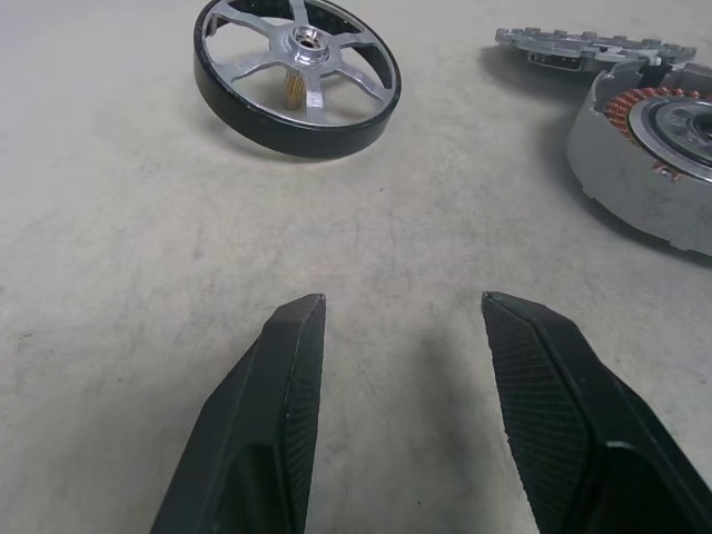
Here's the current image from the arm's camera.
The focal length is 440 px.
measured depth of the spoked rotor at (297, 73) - 0.160 m
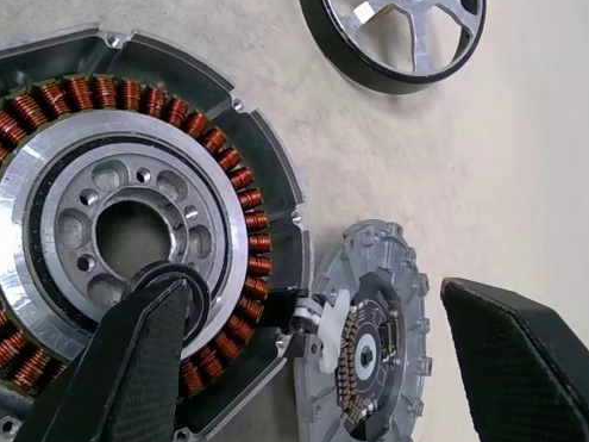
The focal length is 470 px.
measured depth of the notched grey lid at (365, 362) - 0.153 m
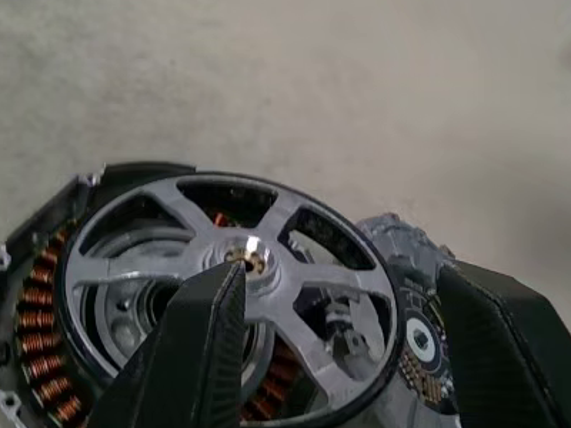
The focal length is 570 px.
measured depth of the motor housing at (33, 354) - 0.127 m
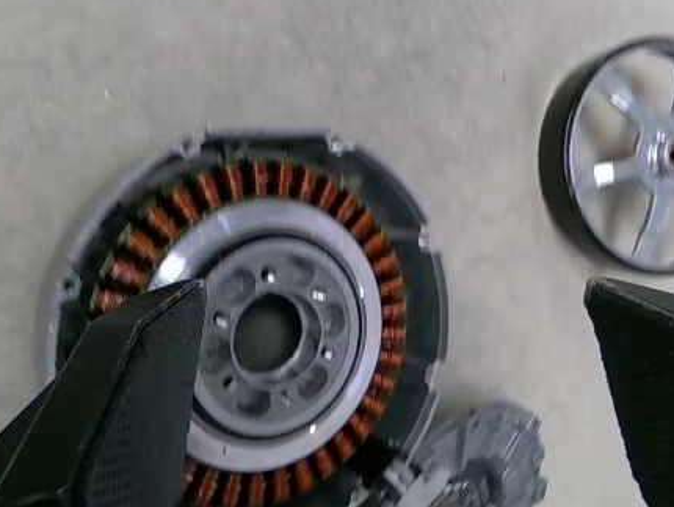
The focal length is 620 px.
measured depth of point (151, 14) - 0.136 m
